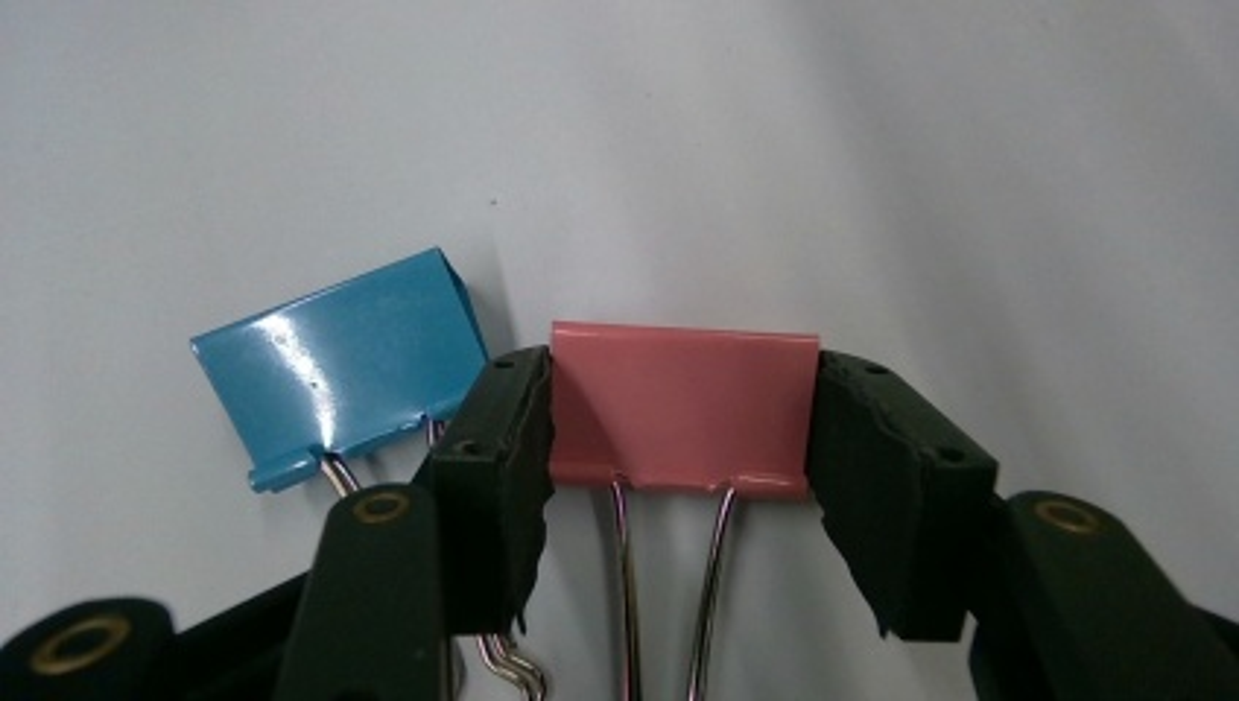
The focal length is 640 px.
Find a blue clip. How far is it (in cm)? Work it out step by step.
Position in the image: (346, 363)
Endpoints: (237, 428), (480, 336)
Size in pixels = sqrt((480 - 237)^2 + (428 - 336)^2) = 260 px
Real size: about 4.0 cm
Depth = focal length * real size / size in pixels = 640 * 4.0 / 260 = 9.8 cm
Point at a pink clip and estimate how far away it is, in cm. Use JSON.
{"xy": [679, 404], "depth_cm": 8.9}
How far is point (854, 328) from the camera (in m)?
0.118
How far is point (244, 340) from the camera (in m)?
0.096
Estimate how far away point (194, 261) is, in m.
0.122
